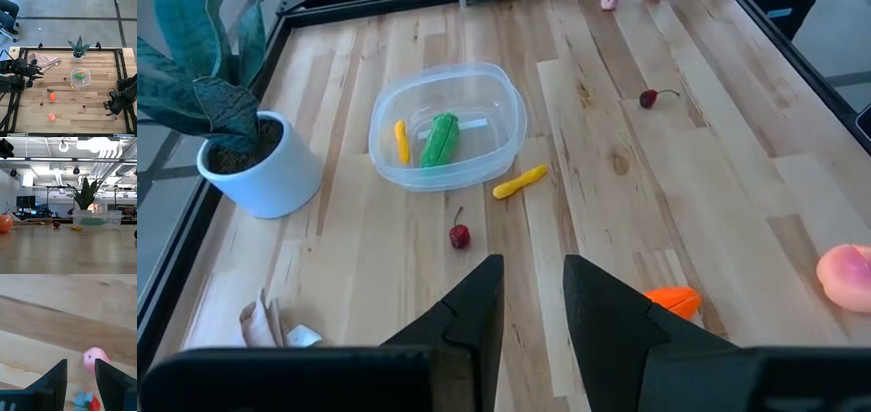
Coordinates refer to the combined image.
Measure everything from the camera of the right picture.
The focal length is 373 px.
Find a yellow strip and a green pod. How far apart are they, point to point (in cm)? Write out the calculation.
Yellow strip: at (402, 141), depth ≈ 45.2 cm
Green pod: at (441, 137), depth ≈ 43.5 cm
Gap in the image plane ≈ 5.1 cm
Depth gap = 45.2 − 43.5 = 1.7 cm
Distance = √(gap in the image plane² + depth gap²) = √(5.1² + 1.7²) = 5.4 cm
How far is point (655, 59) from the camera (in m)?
0.506
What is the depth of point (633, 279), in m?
0.338
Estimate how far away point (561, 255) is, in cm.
35.8
